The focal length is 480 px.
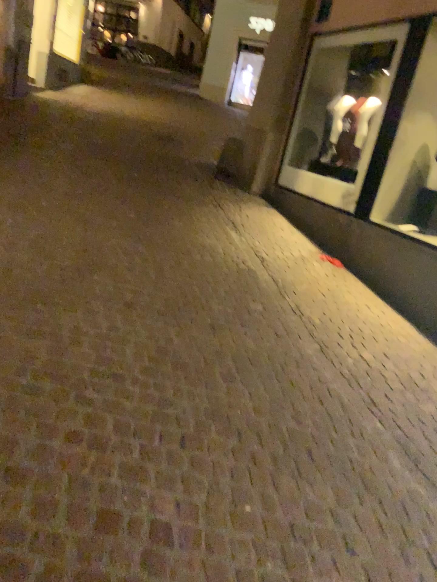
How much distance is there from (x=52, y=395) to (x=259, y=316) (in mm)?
1678

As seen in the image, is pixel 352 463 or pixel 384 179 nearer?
pixel 352 463

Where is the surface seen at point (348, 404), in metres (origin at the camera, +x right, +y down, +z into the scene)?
(0.70, 0.65, 2.60)

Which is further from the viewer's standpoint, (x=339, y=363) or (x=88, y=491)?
(x=339, y=363)

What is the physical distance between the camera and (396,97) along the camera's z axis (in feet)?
14.8

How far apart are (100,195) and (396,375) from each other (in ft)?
10.2

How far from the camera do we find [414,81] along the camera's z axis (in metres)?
4.28

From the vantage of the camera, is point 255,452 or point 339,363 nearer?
point 255,452

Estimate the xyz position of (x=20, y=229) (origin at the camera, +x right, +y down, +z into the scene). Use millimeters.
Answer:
(-1407, -393, 3451)

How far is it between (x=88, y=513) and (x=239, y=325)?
1745mm

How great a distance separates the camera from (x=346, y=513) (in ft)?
6.15

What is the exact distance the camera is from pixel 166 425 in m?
2.01

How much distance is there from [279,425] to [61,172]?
372 centimetres

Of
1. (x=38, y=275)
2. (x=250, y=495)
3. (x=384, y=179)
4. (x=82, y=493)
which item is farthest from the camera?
(x=384, y=179)

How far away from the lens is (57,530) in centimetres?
142

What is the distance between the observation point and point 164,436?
76.7 inches

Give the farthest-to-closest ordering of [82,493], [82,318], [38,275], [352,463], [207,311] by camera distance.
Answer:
[207,311]
[38,275]
[82,318]
[352,463]
[82,493]

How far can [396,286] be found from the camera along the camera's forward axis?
13.8ft

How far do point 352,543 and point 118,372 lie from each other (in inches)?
46.8

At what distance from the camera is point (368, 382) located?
289cm

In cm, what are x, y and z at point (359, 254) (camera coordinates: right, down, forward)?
(137, -29, 466)

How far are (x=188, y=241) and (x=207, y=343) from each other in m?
1.69

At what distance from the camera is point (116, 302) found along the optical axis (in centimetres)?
287
